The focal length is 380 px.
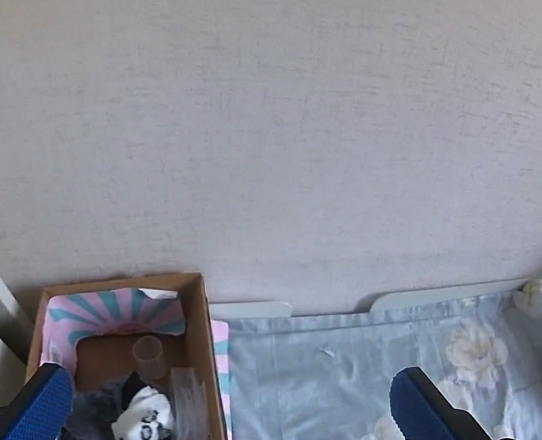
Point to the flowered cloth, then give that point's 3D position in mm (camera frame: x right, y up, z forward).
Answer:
(386,438), at (123, -214, 323)

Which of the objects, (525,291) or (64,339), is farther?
(525,291)

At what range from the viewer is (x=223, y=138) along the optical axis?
27.6cm

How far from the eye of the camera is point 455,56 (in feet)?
0.819

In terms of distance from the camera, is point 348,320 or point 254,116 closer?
point 254,116

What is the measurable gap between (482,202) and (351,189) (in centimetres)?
16.1

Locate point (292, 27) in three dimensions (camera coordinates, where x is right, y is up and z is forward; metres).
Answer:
(0.016, 0.126, 0.224)

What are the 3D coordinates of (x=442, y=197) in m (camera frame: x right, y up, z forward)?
(0.169, 0.026, 0.349)

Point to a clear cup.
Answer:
(150, 356)

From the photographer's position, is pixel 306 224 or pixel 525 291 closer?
pixel 306 224

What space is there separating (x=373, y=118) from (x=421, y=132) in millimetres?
48

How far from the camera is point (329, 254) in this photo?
380 millimetres

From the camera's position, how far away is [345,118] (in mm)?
278

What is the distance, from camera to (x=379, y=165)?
313 mm

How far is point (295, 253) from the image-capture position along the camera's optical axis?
1.219 feet

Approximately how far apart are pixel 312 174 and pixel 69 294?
0.260 m

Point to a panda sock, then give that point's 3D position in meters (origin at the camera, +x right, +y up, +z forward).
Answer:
(144, 421), at (-0.103, -0.164, 0.266)

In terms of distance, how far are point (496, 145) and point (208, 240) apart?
292 mm

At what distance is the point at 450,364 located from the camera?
0.390 meters

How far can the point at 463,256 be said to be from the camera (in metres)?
0.420
